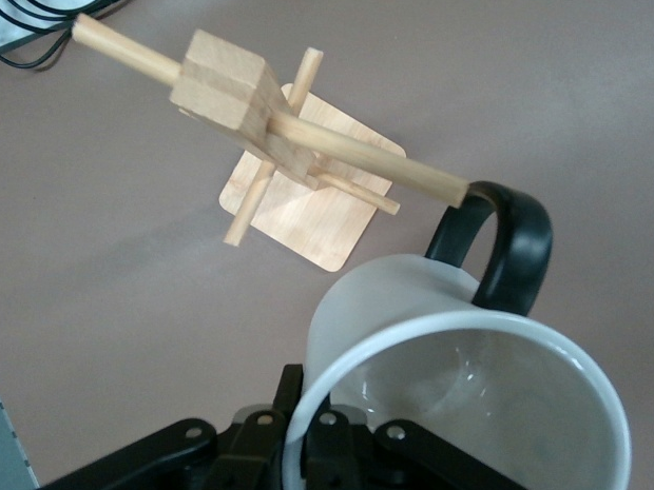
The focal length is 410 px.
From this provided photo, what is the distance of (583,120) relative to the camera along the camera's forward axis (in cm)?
45.0

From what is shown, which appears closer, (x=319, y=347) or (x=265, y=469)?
(x=265, y=469)

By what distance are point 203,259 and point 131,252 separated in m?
0.089

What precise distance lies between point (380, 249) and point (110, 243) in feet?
1.060

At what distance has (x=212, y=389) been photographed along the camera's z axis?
0.496 meters

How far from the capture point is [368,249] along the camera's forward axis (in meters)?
0.474

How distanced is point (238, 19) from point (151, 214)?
247 millimetres

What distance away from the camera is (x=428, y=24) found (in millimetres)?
453

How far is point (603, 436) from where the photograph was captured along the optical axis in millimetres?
118

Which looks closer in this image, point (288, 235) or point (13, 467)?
point (288, 235)

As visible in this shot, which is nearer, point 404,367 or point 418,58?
point 404,367

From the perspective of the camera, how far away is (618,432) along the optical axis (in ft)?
0.374

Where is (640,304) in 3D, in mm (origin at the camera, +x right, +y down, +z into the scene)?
(359, 68, 459)

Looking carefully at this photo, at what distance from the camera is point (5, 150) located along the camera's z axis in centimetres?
49.2

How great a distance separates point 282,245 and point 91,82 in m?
0.295

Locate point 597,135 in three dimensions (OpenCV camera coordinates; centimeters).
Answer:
(30.2, -12.2, 45.0)

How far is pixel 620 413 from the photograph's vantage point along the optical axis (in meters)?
0.113

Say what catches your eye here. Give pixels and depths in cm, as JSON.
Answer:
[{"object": "rack peg", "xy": [350, 151], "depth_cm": 14.9}, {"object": "handle", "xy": [504, 250], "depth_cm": 10.6}]
